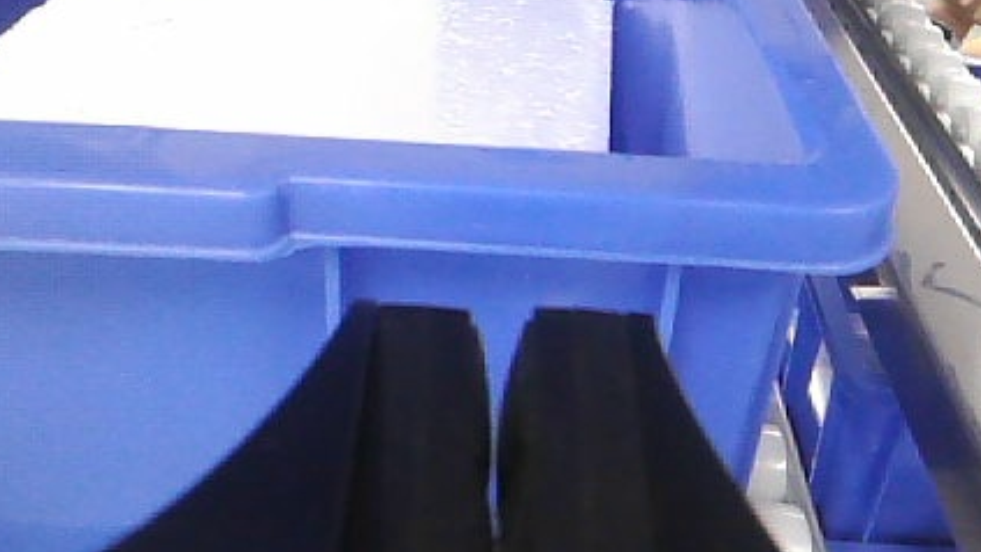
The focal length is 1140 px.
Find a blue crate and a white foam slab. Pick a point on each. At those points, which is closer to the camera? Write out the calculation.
Blue crate: at (214, 395), depth ≈ 24.6 cm
White foam slab: at (286, 45), depth ≈ 46.5 cm
Compare the depths: 24.6 < 46.5
Answer: blue crate
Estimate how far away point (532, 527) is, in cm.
8.2
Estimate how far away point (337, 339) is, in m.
0.107
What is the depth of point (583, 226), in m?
0.205
